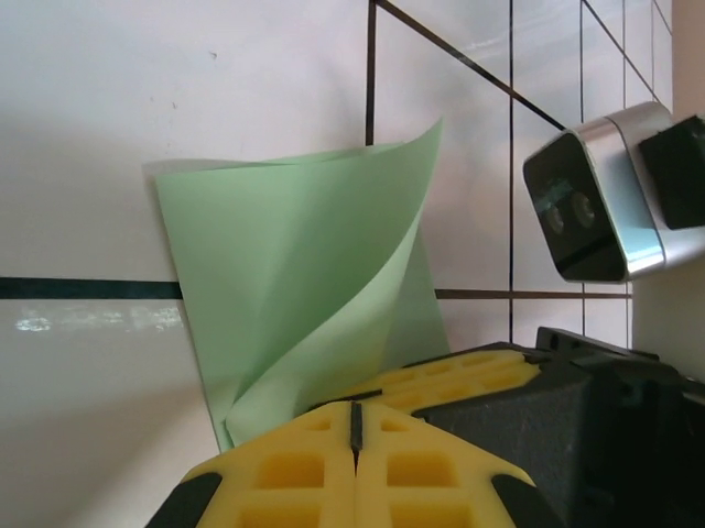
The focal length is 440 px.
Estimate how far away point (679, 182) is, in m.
0.096
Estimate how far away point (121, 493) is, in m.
0.090
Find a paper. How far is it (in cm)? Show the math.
Position in the image: (300, 257)
Edges: (298, 159), (352, 384)
Apparent size = √((352 − 298)² + (384 − 159)²) = 231 px
Actual size ≈ 6.8 cm
Depth = focal length × actual size ÷ apparent size = 440 × 6.8 ÷ 231 = 13.0 cm
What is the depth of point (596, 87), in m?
0.307
